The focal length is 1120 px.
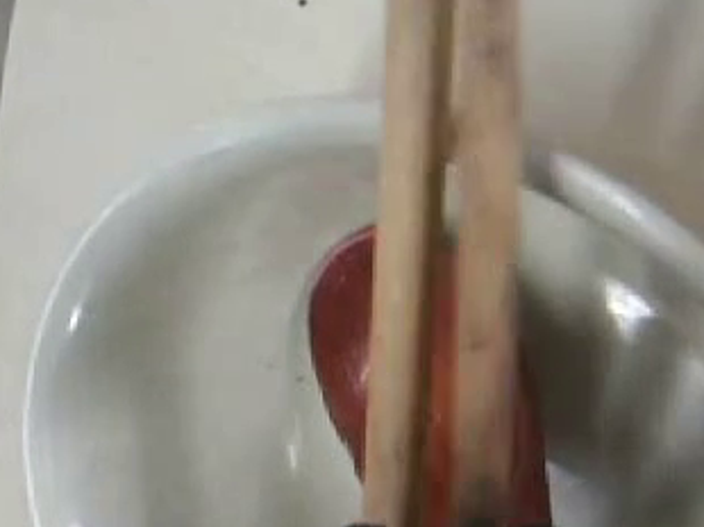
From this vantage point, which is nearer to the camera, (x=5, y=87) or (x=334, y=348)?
(x=334, y=348)

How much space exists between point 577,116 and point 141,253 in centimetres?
6.7

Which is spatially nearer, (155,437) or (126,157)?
(155,437)

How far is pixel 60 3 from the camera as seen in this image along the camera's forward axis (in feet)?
0.71

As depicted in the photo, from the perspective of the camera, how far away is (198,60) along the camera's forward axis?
202mm

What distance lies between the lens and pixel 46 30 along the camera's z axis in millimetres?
219

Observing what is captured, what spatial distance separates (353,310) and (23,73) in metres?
0.10

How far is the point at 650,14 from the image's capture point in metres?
0.16

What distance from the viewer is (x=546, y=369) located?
18.0cm

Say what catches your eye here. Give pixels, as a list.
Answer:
- sticks (457,169)

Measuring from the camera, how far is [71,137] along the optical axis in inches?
8.84

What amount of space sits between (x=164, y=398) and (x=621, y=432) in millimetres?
73

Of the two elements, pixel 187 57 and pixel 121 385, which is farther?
pixel 187 57

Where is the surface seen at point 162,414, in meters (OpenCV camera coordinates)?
(-0.030, 0.024, 0.179)

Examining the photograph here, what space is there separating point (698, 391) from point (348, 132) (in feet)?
0.25

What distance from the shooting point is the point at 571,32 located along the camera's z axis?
165mm

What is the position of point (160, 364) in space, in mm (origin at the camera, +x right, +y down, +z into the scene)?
(-29, 16, 174)

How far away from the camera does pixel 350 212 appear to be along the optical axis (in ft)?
0.56
